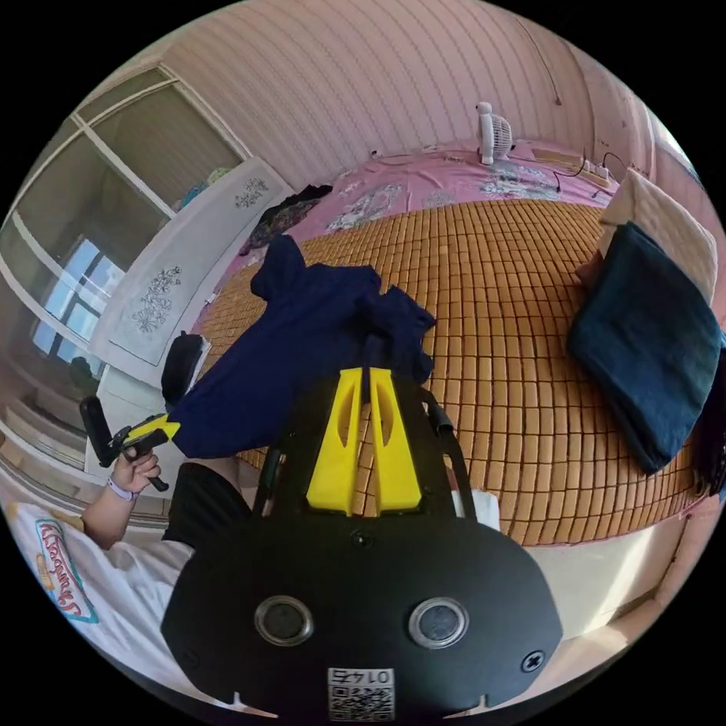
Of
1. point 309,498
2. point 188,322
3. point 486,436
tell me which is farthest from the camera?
point 188,322

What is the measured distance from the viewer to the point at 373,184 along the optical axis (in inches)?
31.10

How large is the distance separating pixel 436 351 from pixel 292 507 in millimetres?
295

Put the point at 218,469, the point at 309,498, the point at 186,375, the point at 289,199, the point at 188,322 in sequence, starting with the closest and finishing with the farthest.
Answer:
the point at 309,498
the point at 218,469
the point at 186,375
the point at 188,322
the point at 289,199

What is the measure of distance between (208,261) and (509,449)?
143.7 centimetres

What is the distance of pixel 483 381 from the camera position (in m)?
0.26

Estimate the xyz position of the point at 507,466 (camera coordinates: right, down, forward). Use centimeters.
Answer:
(17.3, 12.2, 20.4)

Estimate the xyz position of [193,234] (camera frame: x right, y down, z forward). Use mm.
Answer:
(-936, -718, 849)

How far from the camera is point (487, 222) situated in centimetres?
39.6

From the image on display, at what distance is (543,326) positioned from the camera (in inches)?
9.88

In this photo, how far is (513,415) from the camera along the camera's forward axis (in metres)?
0.23

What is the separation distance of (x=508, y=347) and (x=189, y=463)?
0.69 metres

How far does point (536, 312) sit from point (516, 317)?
0.04m

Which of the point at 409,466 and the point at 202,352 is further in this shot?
the point at 202,352

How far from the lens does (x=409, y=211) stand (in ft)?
1.77

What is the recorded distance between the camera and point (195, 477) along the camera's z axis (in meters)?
0.35

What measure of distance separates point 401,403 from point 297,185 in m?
1.94

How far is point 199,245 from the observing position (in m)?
0.89

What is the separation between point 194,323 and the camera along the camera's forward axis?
918 millimetres

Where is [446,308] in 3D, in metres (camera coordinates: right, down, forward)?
(0.140, -0.092, 0.338)

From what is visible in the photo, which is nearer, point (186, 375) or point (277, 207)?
point (186, 375)

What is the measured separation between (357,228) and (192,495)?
836 mm

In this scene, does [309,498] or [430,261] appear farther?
[430,261]
